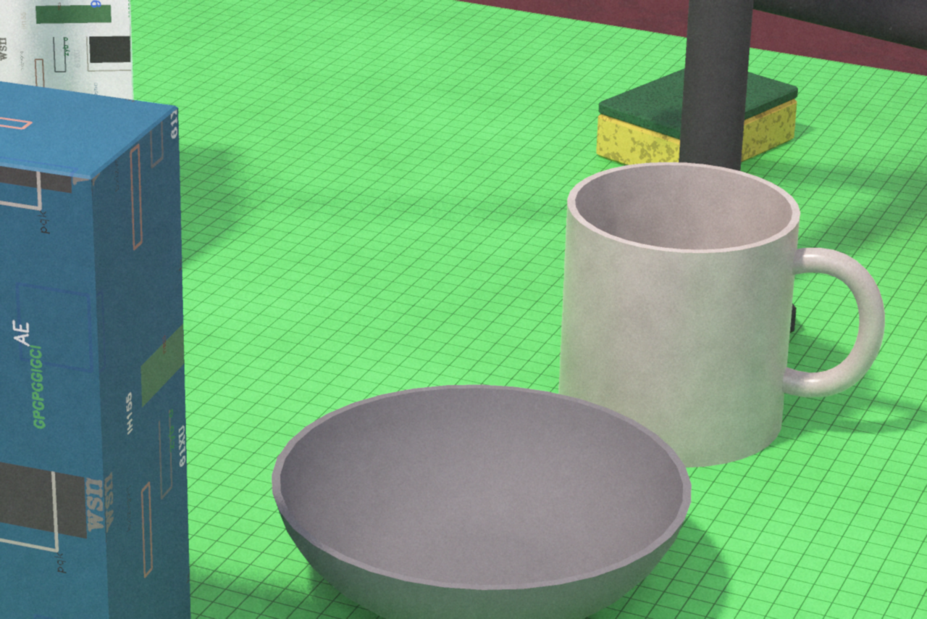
A gripper closing on the mug needs an opening of about 0.12 m.
